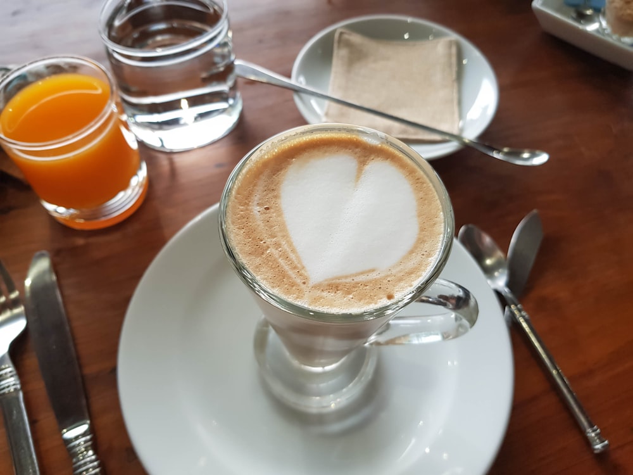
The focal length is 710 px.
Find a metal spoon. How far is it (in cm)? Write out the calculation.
Position in the image: (483, 148)
Opposite edges: (235, 64), (546, 161)
Size in the image = sqrt((546 - 235)^2 + (161 - 64)^2) = 326 px
Actual size ≈ 19.0 cm
Depth = focal length * actual size / size in the image = 710 * 19.0 / 326 = 41.4 cm
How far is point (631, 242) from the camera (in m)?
0.384
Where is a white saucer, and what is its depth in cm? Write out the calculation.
Position in the image: (404, 30)
Opposite edges: (301, 51), (497, 93)
Size in the image = sqrt((497 - 301)^2 + (93 - 51)^2) = 200 px
Actual size ≈ 12.6 cm
Depth = focal length * actual size / size in the image = 710 * 12.6 / 200 = 44.7 cm
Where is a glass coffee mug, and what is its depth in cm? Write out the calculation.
Position in the image: (340, 258)
Opposite edges: (330, 124), (350, 405)
Size in the image = sqrt((350 - 330)^2 + (405 - 124)^2) = 282 px
Actual size ≈ 12.4 cm
Depth = focal length * actual size / size in the image = 710 * 12.4 / 282 = 31.2 cm
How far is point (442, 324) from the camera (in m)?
0.322
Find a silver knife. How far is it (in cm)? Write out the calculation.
Position in the image: (523, 251)
Opposite edges: (513, 293), (534, 209)
Size in the image = sqrt((534 - 513)^2 + (293 - 209)^2) = 87 px
Actual size ≈ 4.6 cm
Depth = focal length * actual size / size in the image = 710 * 4.6 / 87 = 37.5 cm
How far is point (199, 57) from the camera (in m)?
0.402
